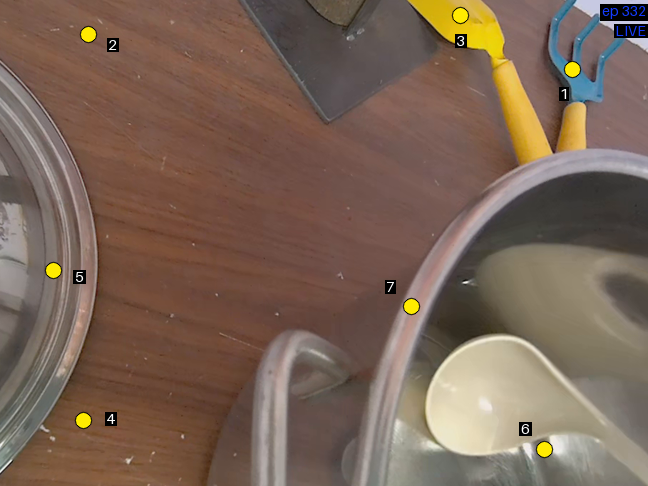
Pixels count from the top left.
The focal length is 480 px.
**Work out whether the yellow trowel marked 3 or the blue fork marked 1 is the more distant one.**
blue fork

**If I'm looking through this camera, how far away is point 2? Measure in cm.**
31.2

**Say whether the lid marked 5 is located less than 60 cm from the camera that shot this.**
yep

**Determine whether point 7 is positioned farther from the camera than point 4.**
nope

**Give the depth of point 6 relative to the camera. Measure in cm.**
31.1

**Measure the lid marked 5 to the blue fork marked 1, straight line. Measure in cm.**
53.2

